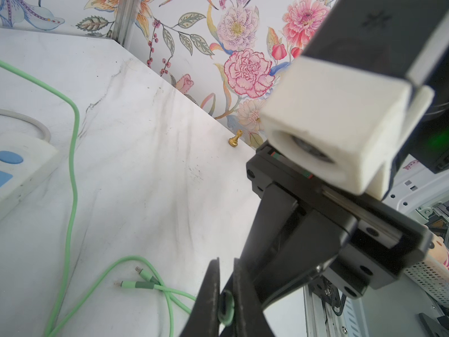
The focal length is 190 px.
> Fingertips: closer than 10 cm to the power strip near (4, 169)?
no
